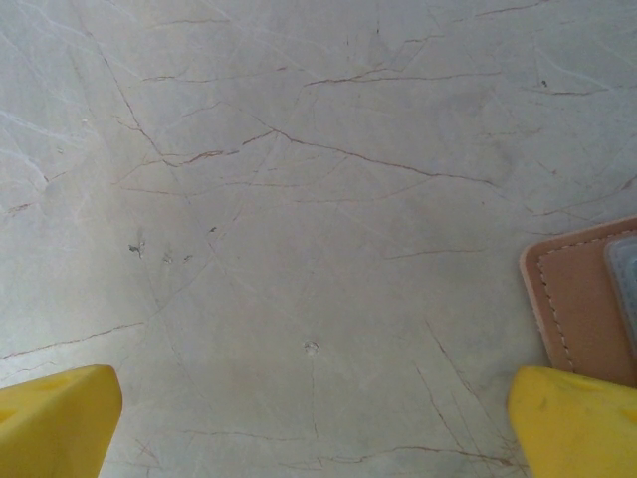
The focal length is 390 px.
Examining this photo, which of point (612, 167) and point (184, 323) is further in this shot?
point (184, 323)

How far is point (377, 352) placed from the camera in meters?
0.10

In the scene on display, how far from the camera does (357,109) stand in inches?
4.08

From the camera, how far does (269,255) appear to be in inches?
4.33

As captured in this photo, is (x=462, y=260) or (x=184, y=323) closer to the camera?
(x=462, y=260)

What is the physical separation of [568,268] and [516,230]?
1.4 centimetres

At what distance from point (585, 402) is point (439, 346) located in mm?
33

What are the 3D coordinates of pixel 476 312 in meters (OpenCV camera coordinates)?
(0.040, 0.018, 0.096)

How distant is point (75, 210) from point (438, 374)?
122 millimetres

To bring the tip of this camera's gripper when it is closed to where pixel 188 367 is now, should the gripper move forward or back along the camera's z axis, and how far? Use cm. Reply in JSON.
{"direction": "forward", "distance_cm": 2.4}

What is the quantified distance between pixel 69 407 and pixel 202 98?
0.283ft

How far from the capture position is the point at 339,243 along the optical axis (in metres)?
0.10

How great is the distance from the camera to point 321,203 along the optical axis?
106mm

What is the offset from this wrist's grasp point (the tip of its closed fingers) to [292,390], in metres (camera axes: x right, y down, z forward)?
(-0.007, 0.007, 0.015)

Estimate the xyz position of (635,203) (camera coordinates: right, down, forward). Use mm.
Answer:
(73, -8, 87)

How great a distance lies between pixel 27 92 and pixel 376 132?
0.12 m

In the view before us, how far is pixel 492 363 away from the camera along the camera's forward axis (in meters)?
0.10

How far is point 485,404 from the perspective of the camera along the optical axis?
0.10 metres

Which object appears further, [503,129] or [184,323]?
[184,323]

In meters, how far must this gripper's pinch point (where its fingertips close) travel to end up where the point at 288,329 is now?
0.02

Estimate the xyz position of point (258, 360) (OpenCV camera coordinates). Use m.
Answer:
(-0.015, 0.034, 0.111)

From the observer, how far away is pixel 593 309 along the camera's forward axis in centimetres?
8.9

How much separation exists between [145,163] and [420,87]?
3.29 inches

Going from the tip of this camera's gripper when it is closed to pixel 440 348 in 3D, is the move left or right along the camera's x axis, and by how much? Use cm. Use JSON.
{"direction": "right", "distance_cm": 3.1}

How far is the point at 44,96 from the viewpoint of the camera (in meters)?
0.13
